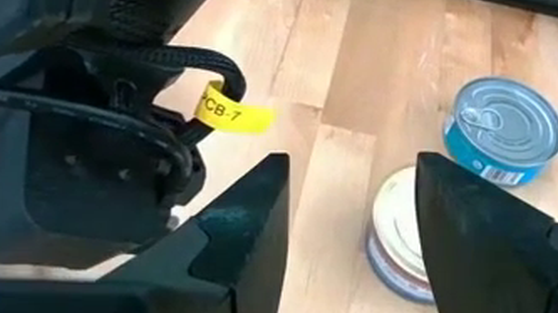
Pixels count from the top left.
If you counted objects on each side of the photo's vertical midline, which side's count, right or left, would include the blue tin at (503,123)?
Right.
Of the right or left border of the picture, which does the blue tin at (503,123) sit away from?
Left.
